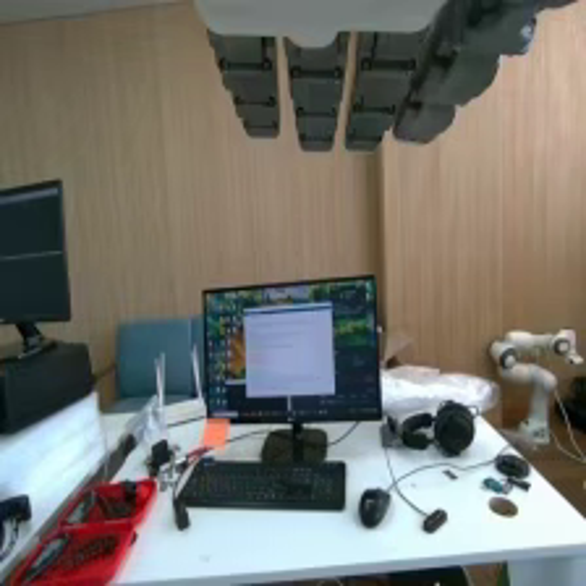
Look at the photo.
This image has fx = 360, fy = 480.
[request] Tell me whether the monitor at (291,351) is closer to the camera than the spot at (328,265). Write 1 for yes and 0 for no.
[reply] 1
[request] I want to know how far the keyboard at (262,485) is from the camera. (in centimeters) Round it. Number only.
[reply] 96
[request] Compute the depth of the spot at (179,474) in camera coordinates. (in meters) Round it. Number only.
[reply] 1.06
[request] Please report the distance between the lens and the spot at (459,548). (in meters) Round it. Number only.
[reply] 0.74
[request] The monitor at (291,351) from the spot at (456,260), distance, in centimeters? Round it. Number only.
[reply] 190
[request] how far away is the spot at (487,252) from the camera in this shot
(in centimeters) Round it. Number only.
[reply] 258
